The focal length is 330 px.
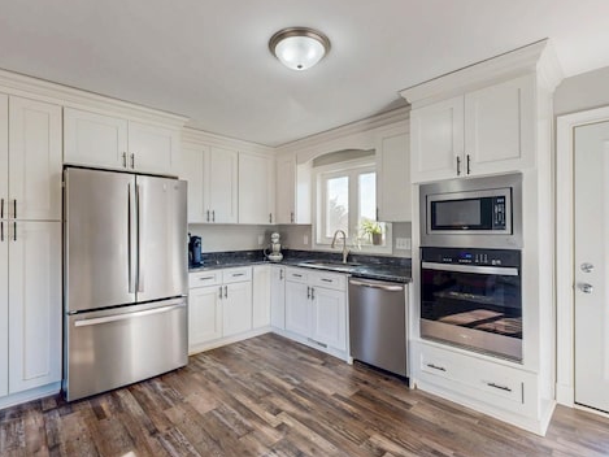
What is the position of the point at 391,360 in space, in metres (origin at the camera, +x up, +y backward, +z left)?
(-1.13, -2.83, -0.75)

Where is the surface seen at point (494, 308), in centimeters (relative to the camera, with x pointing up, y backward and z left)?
(-55, -227, -130)

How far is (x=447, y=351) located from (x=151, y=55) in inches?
115

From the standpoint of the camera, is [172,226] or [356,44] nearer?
[356,44]

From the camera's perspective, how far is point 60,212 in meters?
2.65

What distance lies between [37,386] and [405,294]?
9.70 ft

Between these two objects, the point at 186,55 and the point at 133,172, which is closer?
the point at 186,55

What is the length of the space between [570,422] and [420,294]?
123cm

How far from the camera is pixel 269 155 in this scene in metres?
4.53

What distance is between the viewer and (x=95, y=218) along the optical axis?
8.56ft

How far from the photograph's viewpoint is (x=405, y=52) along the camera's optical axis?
210 cm

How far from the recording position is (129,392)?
267 cm

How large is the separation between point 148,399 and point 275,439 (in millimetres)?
1142

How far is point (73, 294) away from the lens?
2532mm

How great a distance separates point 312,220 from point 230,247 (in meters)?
1.16

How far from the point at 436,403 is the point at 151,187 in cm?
287

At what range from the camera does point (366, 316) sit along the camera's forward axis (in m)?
3.01

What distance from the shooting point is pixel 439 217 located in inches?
99.5

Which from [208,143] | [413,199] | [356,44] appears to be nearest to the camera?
[356,44]

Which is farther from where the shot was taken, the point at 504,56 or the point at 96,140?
the point at 96,140

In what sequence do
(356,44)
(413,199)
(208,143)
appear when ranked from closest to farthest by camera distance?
1. (356,44)
2. (413,199)
3. (208,143)

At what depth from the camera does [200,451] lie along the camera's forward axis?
197cm

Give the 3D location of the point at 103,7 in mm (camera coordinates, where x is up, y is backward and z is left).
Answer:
(1114, -1681, 1012)
